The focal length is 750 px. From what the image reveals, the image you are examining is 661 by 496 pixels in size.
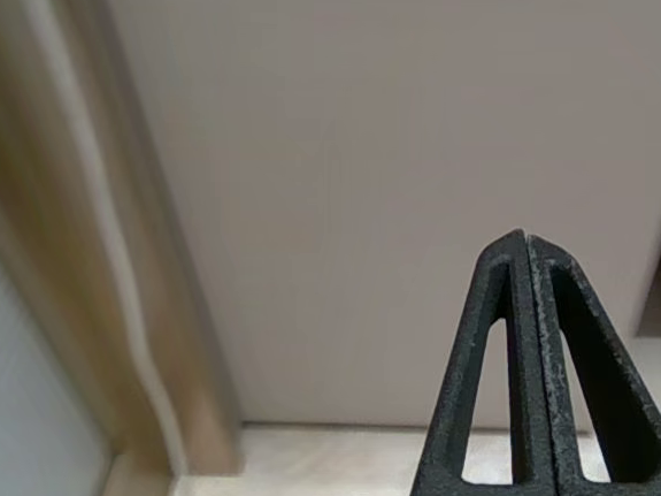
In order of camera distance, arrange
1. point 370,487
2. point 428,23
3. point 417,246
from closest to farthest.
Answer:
point 428,23 → point 417,246 → point 370,487

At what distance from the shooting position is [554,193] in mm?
594

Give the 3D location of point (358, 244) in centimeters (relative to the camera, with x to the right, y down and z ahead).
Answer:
(2.5, -0.3, 66.2)

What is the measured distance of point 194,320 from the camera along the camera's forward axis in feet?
2.41

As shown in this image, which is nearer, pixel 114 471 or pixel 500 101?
pixel 500 101

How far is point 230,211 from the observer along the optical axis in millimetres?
651

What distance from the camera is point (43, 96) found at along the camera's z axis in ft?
1.74

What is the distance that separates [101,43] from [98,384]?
309 millimetres

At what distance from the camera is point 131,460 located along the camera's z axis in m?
0.78

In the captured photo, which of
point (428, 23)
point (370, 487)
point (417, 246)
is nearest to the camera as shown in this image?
point (428, 23)

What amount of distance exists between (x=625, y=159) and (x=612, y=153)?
0.045ft

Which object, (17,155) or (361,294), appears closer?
(17,155)

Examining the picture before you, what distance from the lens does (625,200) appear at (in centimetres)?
59.0

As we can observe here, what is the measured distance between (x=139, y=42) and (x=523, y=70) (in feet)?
0.86

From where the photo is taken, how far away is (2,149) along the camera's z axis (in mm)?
552

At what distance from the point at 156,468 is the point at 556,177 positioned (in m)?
0.52

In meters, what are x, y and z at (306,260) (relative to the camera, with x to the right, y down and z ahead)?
(-0.019, 0.011, 0.684)

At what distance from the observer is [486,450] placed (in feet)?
2.79

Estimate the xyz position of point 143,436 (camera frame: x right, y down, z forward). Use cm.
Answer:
(-18.0, 18.5, 76.9)

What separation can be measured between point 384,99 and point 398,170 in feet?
0.22

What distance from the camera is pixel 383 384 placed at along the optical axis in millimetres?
815

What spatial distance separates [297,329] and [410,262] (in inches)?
5.93
